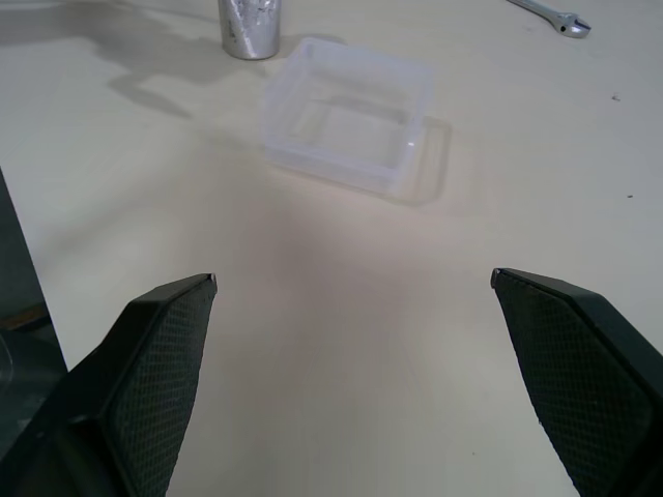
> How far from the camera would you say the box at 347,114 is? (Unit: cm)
33.0 cm
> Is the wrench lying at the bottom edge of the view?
No, it's at the top edge.
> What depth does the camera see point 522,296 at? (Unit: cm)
8.9 cm
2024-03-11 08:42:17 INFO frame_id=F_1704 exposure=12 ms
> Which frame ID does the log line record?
The log line records frame ID F_1704.
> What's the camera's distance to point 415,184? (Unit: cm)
28.8 cm
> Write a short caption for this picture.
A robot gripper's open fingers hover over a pale table holding a clear plastic container and a few metal items.
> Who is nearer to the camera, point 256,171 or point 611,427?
point 611,427
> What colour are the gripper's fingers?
Black.
